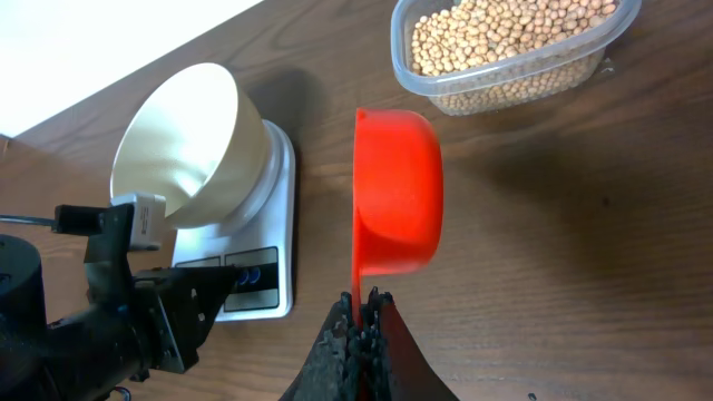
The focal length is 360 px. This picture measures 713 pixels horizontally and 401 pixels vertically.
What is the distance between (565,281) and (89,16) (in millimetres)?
721

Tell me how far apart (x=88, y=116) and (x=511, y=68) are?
0.769m

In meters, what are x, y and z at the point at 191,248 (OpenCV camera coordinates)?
(-0.173, 0.054, 0.385)

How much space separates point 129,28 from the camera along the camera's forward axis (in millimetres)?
580

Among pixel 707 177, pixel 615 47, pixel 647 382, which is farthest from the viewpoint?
pixel 615 47

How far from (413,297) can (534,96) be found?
7.14 inches

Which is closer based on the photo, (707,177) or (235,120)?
(707,177)

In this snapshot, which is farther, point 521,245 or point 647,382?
point 521,245

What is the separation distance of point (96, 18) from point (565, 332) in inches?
28.82

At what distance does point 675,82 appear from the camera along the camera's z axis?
250mm

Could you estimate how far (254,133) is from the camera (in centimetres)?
32.1

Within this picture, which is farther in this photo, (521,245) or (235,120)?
(235,120)

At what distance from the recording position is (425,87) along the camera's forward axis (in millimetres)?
262

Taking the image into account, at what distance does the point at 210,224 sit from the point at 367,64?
0.238 meters

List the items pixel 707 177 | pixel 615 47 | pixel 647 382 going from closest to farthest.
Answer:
1. pixel 647 382
2. pixel 707 177
3. pixel 615 47

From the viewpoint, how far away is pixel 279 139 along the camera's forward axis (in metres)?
0.373

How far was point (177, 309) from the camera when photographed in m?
0.249

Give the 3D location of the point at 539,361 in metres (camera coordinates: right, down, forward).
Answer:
(0.118, 0.104, 0.228)

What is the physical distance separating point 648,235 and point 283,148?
305 millimetres

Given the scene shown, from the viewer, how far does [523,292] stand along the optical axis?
0.247 meters

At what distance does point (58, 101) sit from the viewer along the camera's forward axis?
2.419ft

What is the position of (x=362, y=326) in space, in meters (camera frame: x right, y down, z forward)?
(0.002, 0.027, 0.076)

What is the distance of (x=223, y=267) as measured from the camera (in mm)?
328
